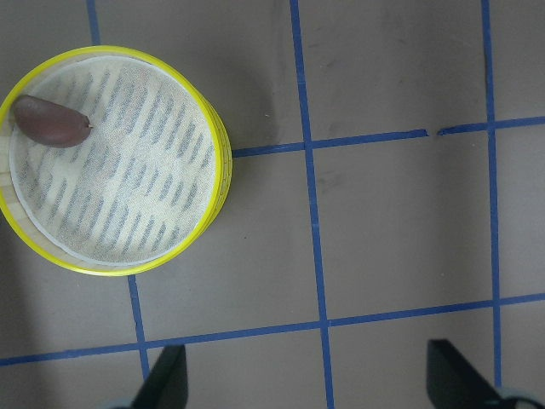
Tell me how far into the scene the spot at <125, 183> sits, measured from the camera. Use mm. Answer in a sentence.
The spot at <125, 183> is at a depth of 409 millimetres.
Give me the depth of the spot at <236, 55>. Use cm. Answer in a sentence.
The range from the camera to the spot at <236, 55> is 48.0 centimetres.
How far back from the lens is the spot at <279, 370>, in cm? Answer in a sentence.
The camera sees the spot at <279, 370> at a depth of 53.6 centimetres.
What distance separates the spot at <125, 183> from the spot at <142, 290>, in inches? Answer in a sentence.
The spot at <125, 183> and the spot at <142, 290> are 6.8 inches apart.
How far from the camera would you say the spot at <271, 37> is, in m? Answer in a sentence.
From where the picture was taken, the spot at <271, 37> is about 0.479 metres away.
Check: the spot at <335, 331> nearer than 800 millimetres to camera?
Yep.
